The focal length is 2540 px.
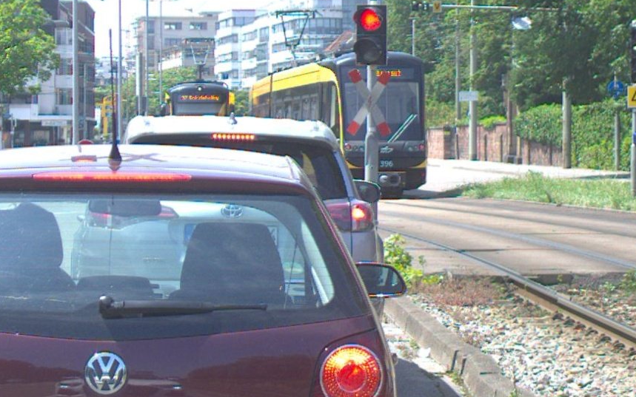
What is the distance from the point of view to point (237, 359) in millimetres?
6355

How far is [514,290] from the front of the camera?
24.0m

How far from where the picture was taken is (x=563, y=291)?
2355 cm

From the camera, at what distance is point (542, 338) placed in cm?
1935

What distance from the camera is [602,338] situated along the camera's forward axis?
762 inches

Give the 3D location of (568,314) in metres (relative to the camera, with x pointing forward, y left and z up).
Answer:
(21.76, -2.14, -0.99)

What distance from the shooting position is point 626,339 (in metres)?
19.0

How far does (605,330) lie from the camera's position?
2012 centimetres

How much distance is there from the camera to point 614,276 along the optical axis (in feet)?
84.2

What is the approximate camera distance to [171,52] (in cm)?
6964
